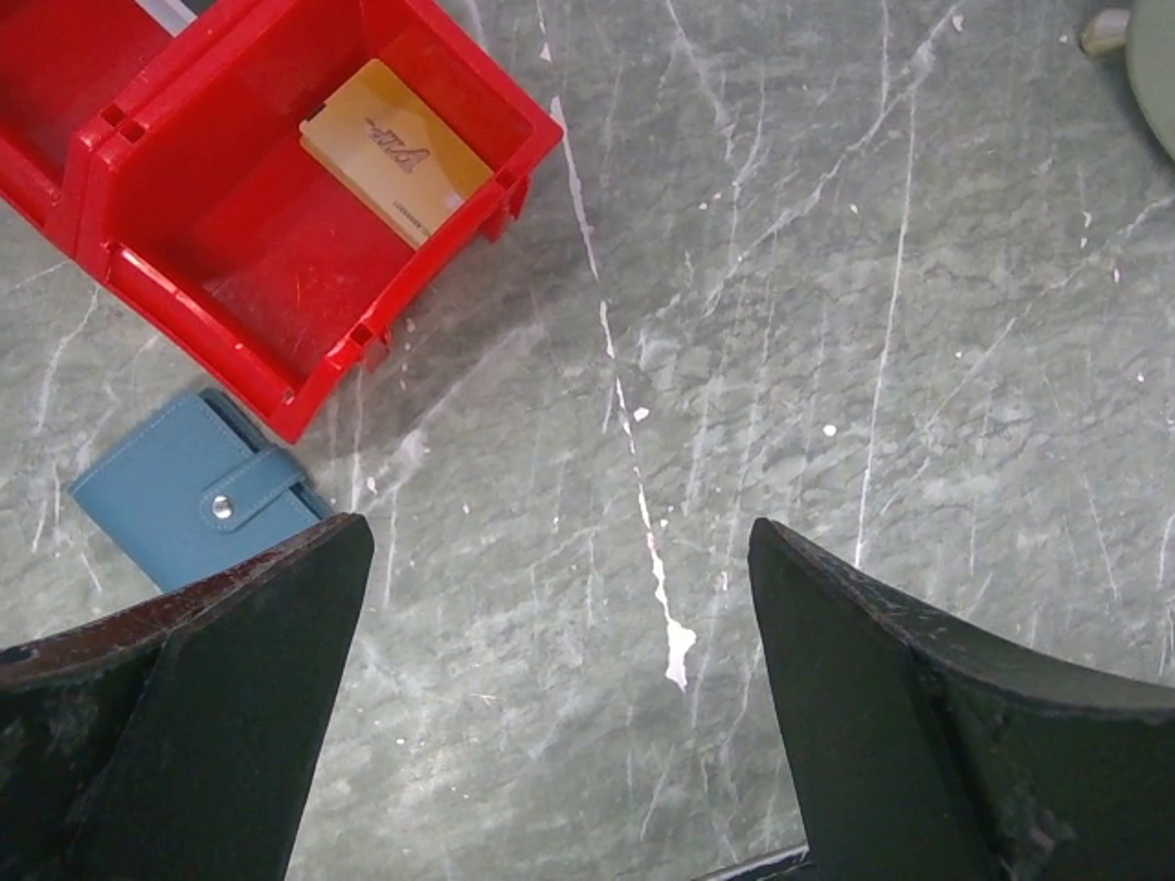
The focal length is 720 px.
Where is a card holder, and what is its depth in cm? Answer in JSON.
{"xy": [193, 494], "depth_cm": 32.6}
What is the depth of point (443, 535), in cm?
36.8
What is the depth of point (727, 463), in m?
0.40
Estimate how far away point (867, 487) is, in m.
0.42
